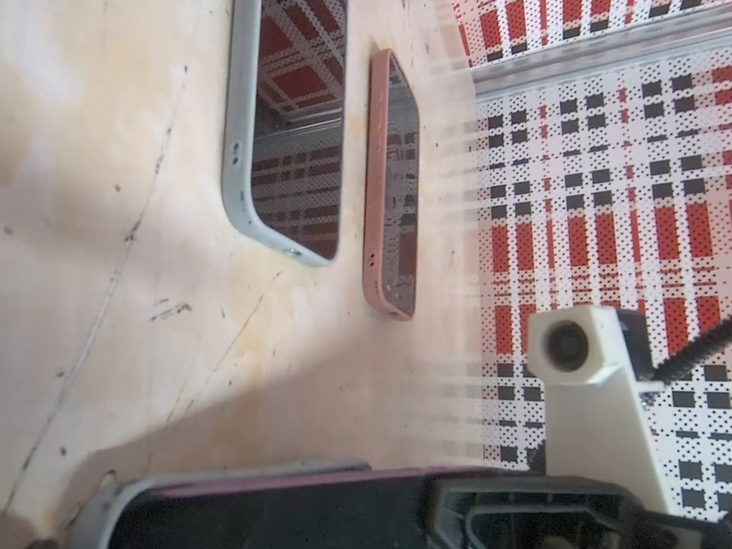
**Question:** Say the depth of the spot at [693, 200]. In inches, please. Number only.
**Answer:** 27.4

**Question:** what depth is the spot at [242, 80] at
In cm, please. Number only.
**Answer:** 15.5

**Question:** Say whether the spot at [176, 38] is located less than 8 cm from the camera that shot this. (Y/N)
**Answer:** N

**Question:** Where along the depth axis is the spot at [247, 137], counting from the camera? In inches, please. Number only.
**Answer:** 5.9

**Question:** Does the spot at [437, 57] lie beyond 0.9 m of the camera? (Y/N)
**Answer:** N

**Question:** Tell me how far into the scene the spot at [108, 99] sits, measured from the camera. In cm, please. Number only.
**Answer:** 11.0

